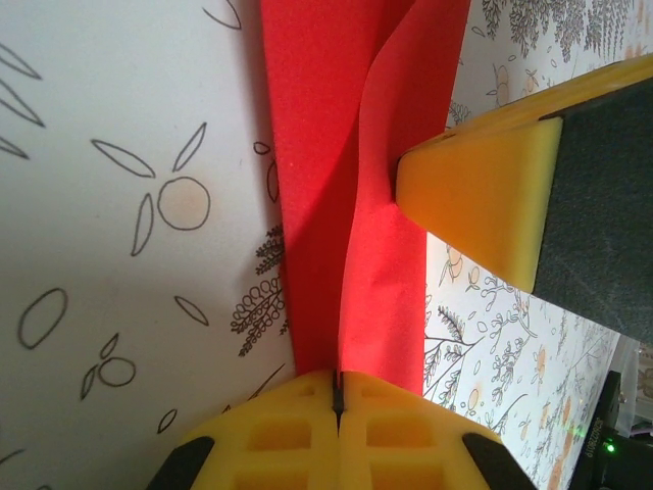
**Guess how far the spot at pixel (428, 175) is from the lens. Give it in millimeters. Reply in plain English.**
The distance from the camera to the spot at pixel (428, 175) is 93 mm.

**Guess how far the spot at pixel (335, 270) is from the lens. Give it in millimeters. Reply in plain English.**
The distance from the camera to the spot at pixel (335, 270) is 91 mm.

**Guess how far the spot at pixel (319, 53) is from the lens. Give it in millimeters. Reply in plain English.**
The distance from the camera to the spot at pixel (319, 53) is 81 mm.

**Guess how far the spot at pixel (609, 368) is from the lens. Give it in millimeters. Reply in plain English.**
The distance from the camera to the spot at pixel (609, 368) is 442 mm.

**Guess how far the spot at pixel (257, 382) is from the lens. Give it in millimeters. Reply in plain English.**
The distance from the camera to the spot at pixel (257, 382) is 82 mm.

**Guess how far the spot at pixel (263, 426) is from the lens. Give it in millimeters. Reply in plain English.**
The distance from the camera to the spot at pixel (263, 426) is 71 mm.

